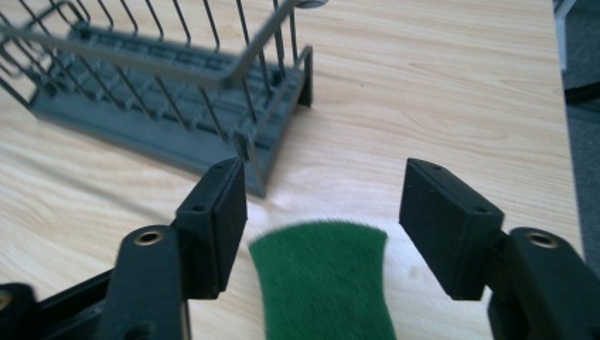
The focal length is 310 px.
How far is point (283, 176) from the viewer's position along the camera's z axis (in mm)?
221

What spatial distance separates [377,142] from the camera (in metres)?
0.232

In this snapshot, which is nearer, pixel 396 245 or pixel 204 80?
pixel 204 80

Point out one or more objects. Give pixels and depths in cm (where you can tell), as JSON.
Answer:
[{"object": "sponge", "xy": [321, 279], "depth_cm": 15.3}, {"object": "basket", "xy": [163, 106]}]

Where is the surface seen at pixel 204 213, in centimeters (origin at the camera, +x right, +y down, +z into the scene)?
(-2.2, 1.0, 7.0)

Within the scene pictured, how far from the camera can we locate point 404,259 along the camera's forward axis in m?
0.184

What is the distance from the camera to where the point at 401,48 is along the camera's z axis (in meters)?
0.290

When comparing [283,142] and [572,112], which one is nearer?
[283,142]

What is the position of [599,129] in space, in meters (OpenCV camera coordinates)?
(0.961, -0.128, 0.981)

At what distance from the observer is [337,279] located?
15.3 cm

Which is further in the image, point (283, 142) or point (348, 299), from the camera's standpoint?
point (283, 142)

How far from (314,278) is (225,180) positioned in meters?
0.089

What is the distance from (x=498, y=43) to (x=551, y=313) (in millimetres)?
312

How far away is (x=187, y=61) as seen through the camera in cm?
25.4

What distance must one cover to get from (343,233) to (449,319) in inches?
2.93

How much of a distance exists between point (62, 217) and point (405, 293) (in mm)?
234

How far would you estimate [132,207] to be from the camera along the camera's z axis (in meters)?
0.215

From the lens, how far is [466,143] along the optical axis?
226 mm
